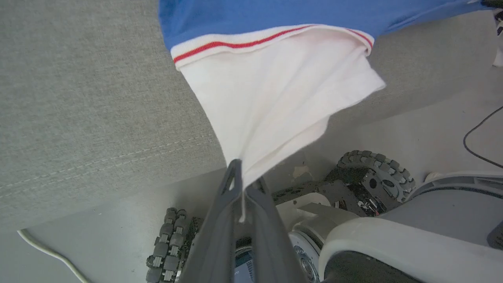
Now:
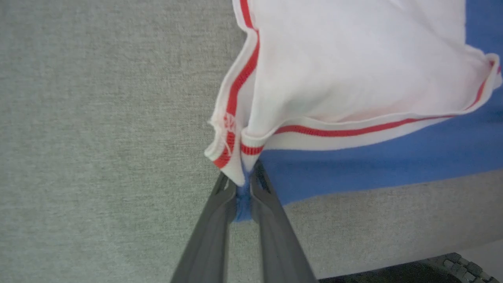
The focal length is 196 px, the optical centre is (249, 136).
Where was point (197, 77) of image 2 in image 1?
out of view
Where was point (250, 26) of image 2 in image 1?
out of view
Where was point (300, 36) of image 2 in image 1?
out of view
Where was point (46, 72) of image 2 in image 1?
out of view
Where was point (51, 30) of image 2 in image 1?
out of view
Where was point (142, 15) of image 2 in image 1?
out of view
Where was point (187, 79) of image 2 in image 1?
out of view
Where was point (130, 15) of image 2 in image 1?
out of view
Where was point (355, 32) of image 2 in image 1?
out of view
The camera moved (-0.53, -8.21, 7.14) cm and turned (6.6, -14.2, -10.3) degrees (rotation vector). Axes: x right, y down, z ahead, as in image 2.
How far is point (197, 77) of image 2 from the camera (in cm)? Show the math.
Same point in image 1: out of view, so can't triangulate
Estimated depth ≈ 10.4 cm
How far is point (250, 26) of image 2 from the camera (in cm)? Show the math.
Same point in image 1: out of view, so can't triangulate
Estimated depth ≈ 10.2 cm
